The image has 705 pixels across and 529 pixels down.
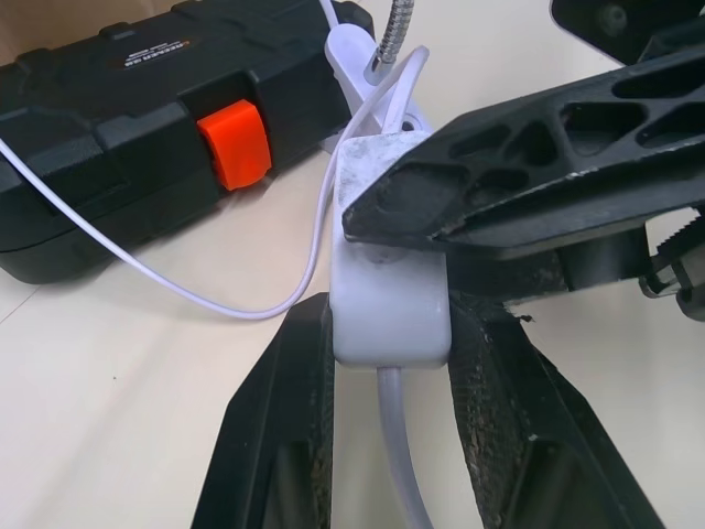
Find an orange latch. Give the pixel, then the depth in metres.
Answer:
(237, 144), 0.214 metres

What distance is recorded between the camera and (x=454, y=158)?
2.96 inches

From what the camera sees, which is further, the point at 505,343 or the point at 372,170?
the point at 372,170

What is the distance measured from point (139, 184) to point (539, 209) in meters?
0.181

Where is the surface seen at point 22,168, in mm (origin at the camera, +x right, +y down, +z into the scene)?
(-121, -36, 157)

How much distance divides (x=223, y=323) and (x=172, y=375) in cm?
3.0

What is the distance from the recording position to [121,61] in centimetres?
21.9

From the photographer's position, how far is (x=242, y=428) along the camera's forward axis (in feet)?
0.199

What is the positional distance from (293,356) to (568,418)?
0.136 ft

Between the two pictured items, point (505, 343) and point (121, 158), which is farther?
point (121, 158)

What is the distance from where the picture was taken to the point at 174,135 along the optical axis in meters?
0.191

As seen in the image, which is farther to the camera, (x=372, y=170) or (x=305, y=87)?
(x=305, y=87)

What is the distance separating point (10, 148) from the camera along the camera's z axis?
0.167 metres

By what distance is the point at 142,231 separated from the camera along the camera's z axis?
0.693 ft

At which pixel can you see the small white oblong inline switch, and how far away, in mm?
(391, 299), 83 mm

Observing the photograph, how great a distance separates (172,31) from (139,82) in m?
0.058

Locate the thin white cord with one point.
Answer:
(214, 306)

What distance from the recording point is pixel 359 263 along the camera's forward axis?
0.282 feet

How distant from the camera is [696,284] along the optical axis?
0.113 meters

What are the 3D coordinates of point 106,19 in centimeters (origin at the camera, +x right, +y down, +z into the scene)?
(-15.4, -15.5, 26.8)
